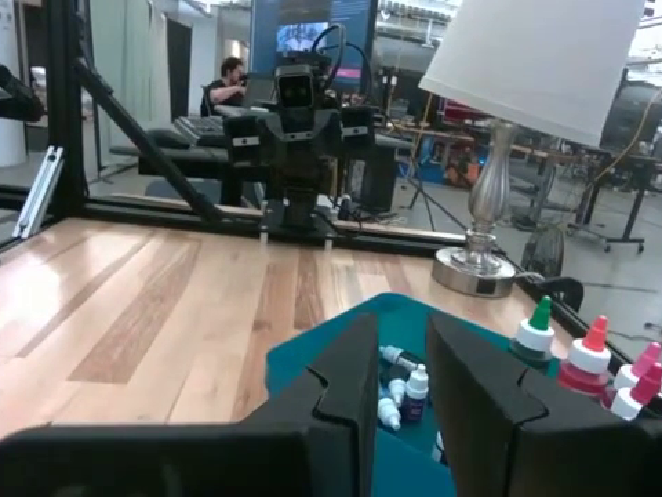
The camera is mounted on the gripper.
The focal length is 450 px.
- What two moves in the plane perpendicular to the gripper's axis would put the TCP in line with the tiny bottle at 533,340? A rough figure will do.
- 12 cm to the right, 13 cm down.
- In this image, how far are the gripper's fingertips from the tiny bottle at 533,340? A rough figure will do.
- Roughly 27 cm.
